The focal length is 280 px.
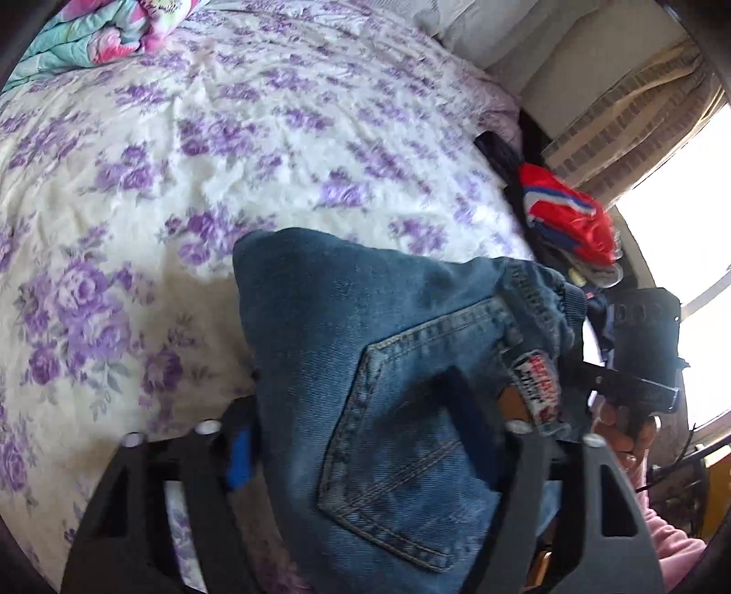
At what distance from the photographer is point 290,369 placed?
0.087 metres

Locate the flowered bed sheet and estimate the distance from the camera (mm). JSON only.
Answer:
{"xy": [219, 137], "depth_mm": 155}

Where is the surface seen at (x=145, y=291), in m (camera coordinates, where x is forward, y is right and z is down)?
(0.092, -0.092, -0.004)

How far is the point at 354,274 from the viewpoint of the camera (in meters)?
0.099

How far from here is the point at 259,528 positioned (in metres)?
0.076

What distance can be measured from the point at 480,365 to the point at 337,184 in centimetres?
15.8

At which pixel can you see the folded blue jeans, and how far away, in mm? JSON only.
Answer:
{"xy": [365, 347], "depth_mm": 96}

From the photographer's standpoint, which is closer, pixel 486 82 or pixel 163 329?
pixel 163 329

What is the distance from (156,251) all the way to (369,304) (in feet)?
0.334

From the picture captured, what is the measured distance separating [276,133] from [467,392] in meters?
0.220

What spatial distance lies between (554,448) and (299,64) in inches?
17.67

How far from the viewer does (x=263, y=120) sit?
18.7 centimetres

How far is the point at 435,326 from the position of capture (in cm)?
11.3

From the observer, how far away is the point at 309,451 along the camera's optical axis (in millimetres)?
78

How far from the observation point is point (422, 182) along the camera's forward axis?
0.268 metres

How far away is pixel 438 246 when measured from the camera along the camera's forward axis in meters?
0.227

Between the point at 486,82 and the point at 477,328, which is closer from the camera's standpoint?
the point at 477,328

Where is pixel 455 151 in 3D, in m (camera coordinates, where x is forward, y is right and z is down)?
(0.390, 0.146, -0.239)

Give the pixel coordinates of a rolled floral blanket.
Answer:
[105,28]
